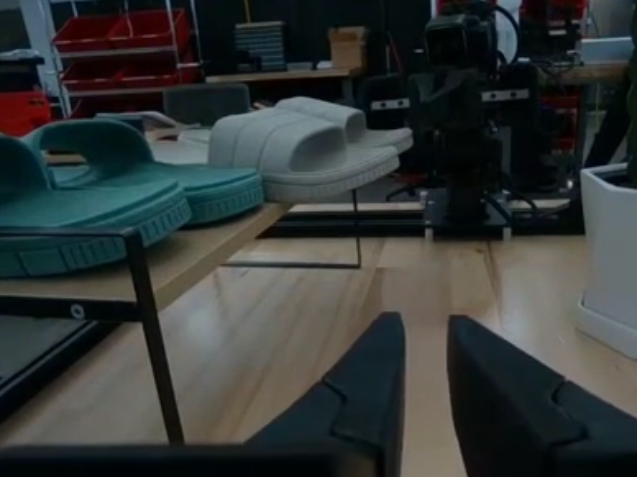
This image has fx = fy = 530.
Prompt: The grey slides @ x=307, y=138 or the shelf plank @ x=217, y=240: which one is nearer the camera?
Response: The shelf plank is in front.

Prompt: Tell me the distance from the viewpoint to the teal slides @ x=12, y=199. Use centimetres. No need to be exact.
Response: Maybe 37 centimetres.

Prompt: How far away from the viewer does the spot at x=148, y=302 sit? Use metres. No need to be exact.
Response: Roughly 0.27 metres.

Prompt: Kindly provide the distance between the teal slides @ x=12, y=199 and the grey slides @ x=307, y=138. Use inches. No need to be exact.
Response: I get 9 inches.

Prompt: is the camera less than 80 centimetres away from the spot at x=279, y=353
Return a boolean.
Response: true

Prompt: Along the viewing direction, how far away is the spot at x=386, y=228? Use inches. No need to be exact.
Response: 31 inches, roughly.

